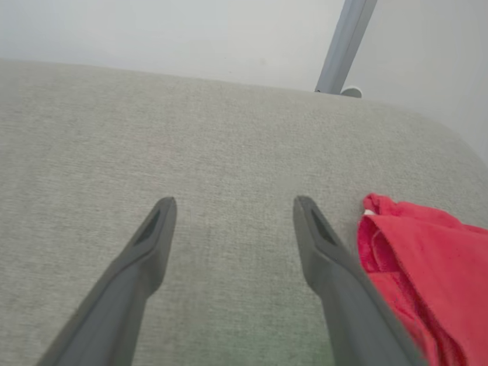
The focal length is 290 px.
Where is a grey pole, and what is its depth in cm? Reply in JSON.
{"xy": [350, 21], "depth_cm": 46.6}
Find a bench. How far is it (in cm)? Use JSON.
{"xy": [28, 150], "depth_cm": 22.4}
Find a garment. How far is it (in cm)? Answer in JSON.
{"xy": [485, 283], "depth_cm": 14.2}
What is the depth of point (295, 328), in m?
0.153
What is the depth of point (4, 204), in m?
0.187
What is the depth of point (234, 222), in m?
0.198
